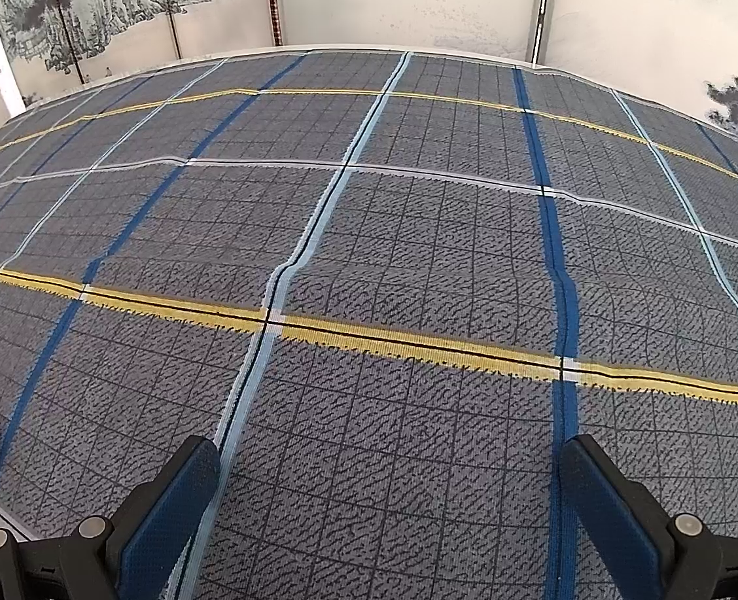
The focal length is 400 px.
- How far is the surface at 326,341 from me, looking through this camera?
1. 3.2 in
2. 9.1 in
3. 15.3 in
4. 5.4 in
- 4.
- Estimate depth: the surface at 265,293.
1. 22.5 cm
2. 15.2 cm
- 2.
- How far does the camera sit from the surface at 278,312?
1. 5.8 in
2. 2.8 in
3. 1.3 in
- 1.
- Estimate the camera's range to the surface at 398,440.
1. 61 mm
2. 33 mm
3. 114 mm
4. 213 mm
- 3.
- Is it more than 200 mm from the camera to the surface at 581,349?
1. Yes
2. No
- 2.
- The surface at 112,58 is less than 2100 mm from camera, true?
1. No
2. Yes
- 2.
